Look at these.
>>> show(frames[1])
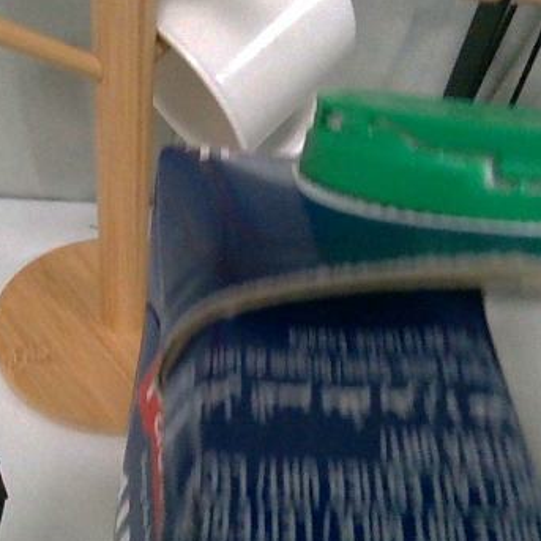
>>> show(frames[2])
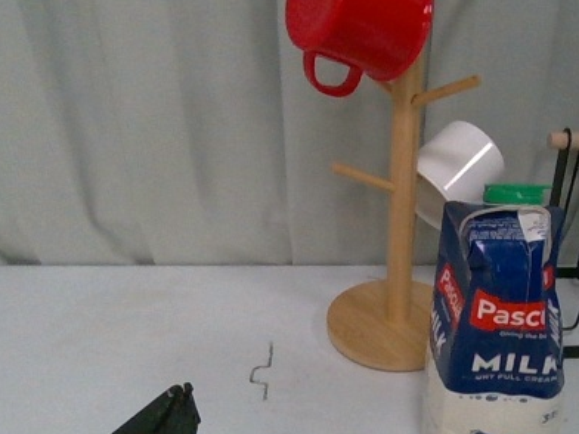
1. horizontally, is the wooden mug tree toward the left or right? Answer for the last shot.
right
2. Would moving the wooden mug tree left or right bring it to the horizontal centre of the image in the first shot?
right
